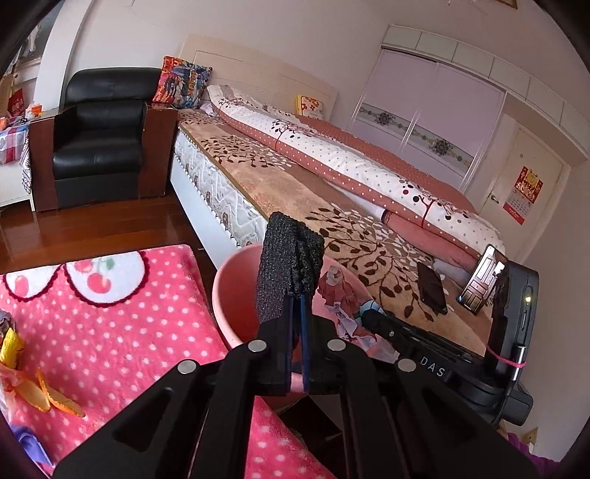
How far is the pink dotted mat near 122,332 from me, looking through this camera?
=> 0.17m
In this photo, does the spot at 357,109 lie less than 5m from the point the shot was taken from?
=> Yes
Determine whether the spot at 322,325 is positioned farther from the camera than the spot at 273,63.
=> No
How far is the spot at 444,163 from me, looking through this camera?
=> 1.99m
